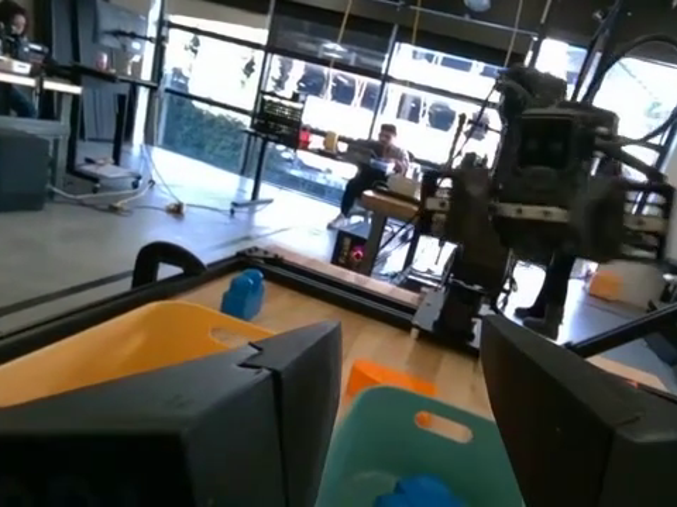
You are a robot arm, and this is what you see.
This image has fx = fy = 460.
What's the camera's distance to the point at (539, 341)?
0.086 meters, roughly.

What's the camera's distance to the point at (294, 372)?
0.072 meters, roughly.

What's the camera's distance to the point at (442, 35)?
3.812 meters, roughly.

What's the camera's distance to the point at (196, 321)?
0.436 meters, roughly.

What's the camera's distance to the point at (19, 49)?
3.285 meters, roughly.

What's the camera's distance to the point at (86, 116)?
3.846 meters, roughly.

